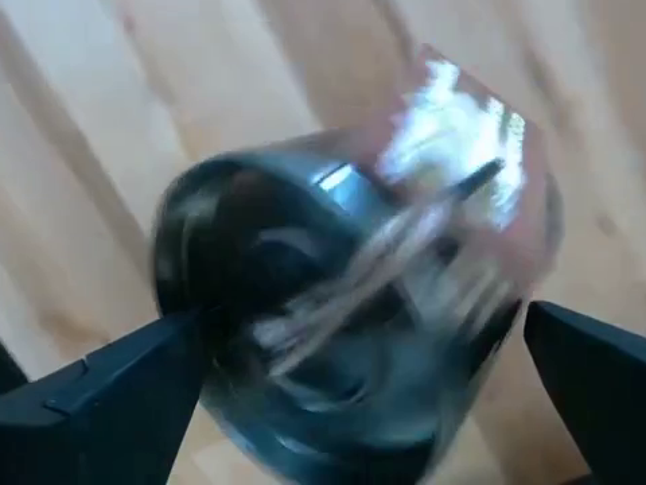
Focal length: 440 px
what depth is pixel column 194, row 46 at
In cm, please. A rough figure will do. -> 17
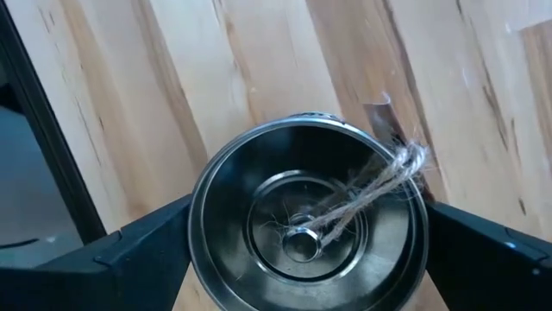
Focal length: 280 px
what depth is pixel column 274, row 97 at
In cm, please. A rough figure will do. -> 17
